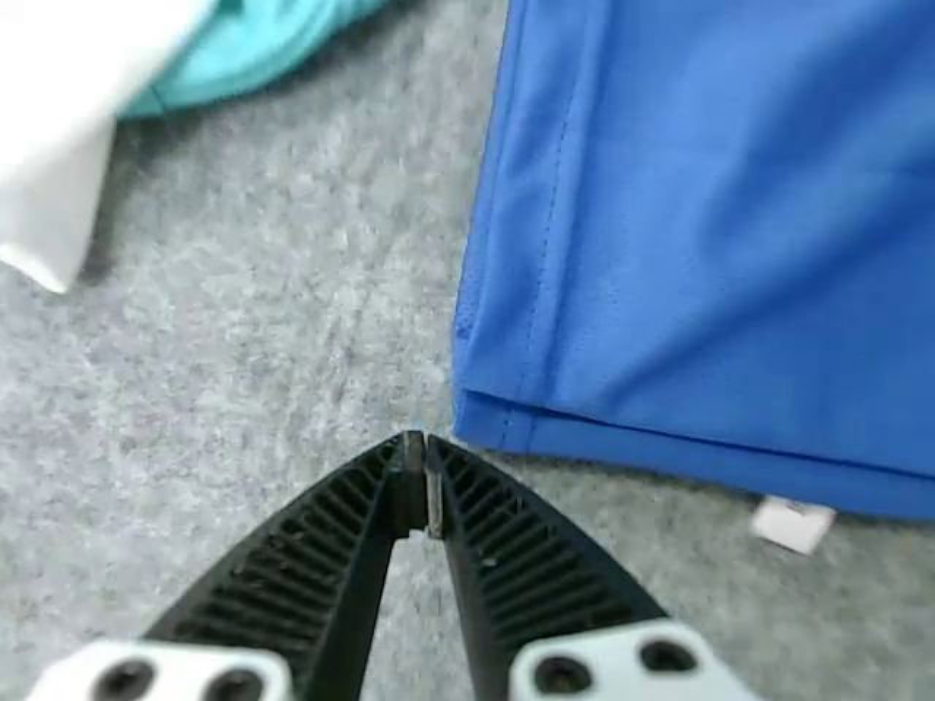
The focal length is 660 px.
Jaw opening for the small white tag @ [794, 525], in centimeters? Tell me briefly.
The small white tag @ [794, 525] is roughly 1.0 centimeters across.
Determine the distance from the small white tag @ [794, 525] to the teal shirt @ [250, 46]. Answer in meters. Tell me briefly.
The estimated distance from the teal shirt @ [250, 46] to the small white tag @ [794, 525] is 0.152 meters.
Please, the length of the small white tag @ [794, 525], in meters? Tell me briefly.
The maximum extent of the small white tag @ [794, 525] is roughly 0.016 meters.
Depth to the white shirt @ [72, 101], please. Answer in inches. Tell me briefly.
Relative to the camera, the white shirt @ [72, 101] sits at a depth of 5.0 inches.
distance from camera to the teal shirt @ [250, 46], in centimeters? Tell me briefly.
From where the picture was taken, the teal shirt @ [250, 46] is about 13.5 centimeters away.
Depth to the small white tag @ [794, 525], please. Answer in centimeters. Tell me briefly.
The distance between the lens and the small white tag @ [794, 525] is 14.4 centimeters.
